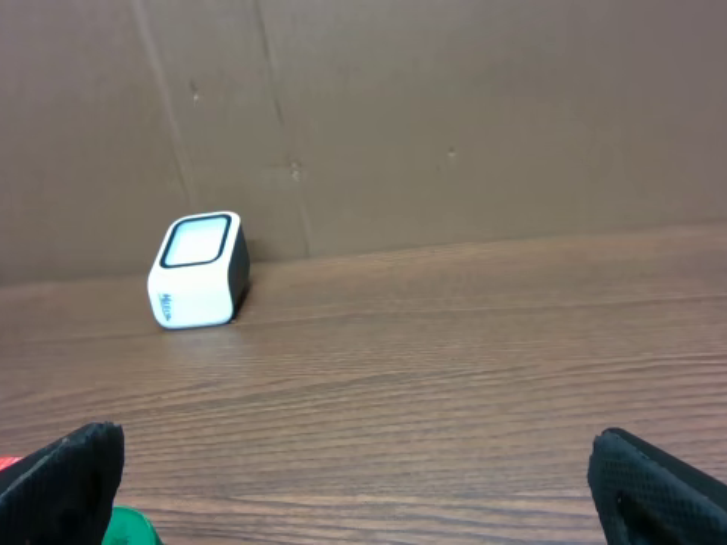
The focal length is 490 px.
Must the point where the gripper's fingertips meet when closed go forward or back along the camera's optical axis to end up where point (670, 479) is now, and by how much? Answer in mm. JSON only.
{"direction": "back", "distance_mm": 23}

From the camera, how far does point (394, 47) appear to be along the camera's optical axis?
1.750 ft

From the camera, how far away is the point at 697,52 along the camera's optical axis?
0.499 m

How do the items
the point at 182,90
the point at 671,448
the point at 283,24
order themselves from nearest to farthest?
1. the point at 671,448
2. the point at 283,24
3. the point at 182,90

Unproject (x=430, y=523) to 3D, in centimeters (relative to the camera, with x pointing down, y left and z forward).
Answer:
(14.2, -3.8, 27.9)

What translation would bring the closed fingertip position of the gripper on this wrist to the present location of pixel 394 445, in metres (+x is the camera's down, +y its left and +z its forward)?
(0.083, -0.022, 0.240)

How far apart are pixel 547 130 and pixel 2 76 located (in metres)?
0.669

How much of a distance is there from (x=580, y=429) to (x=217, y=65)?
0.523 metres

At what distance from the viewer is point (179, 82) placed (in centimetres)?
57.9

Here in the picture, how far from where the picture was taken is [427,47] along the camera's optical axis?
529 millimetres

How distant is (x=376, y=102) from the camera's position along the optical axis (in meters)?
0.560

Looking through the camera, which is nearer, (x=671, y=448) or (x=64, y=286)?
(x=671, y=448)

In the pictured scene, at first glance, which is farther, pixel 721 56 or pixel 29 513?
pixel 721 56

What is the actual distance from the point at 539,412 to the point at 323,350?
0.642ft

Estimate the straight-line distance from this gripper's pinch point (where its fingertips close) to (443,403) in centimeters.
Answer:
28.5

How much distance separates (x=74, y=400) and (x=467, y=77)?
0.509 meters

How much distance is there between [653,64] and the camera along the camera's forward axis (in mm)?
509

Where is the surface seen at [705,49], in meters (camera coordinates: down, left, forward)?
(-0.227, -0.347, 0.497)

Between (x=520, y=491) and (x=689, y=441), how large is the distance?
0.112 meters

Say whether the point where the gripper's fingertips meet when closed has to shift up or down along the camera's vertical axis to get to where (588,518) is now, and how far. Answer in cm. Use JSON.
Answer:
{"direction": "down", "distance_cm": 9.9}

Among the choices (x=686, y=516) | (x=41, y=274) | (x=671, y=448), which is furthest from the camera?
(x=41, y=274)

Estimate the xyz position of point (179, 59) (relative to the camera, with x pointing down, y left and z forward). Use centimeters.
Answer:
(-24.9, 21.5, 56.7)

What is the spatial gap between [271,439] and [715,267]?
44.3 centimetres

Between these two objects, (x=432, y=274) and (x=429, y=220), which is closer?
(x=432, y=274)

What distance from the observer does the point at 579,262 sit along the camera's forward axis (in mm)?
528

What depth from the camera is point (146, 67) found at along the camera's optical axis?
0.576 m

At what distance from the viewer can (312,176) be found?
0.607 m
